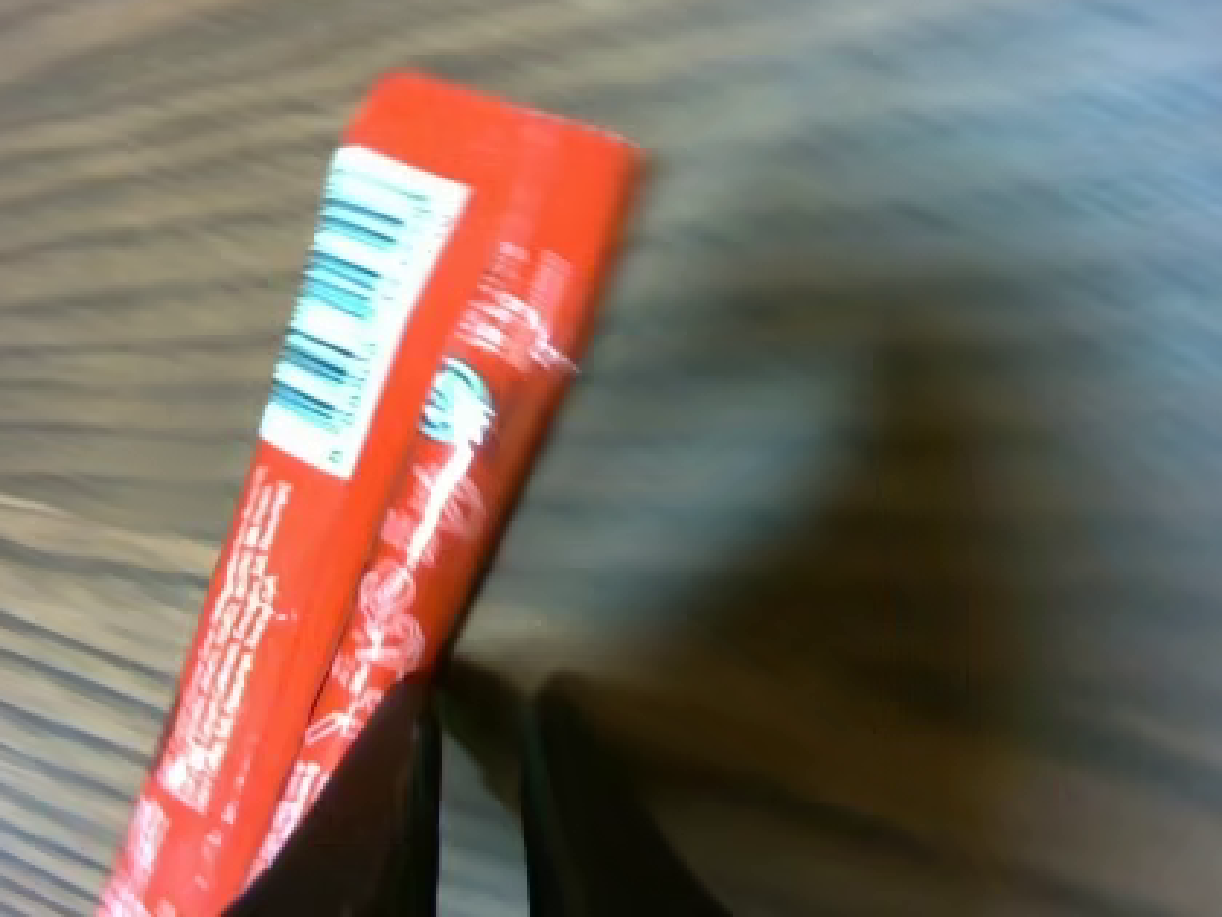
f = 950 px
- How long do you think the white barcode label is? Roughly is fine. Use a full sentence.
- From one end to the other, the white barcode label is roughly 0.03 meters.
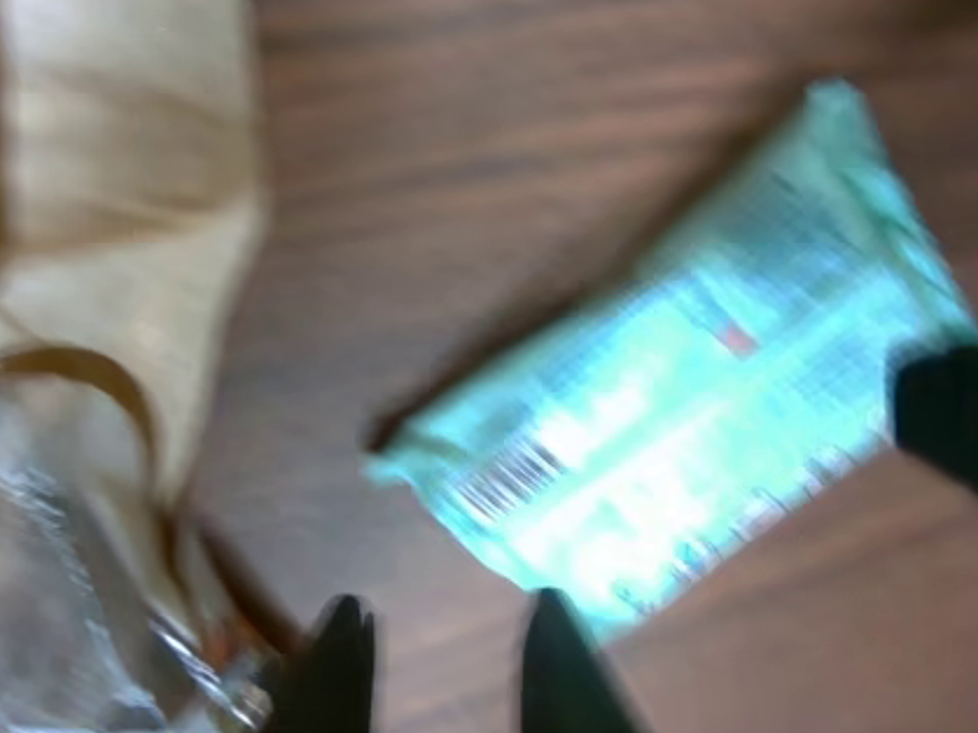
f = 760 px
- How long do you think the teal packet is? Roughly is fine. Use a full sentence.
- From one end to the other, the teal packet is roughly 0.12 meters.
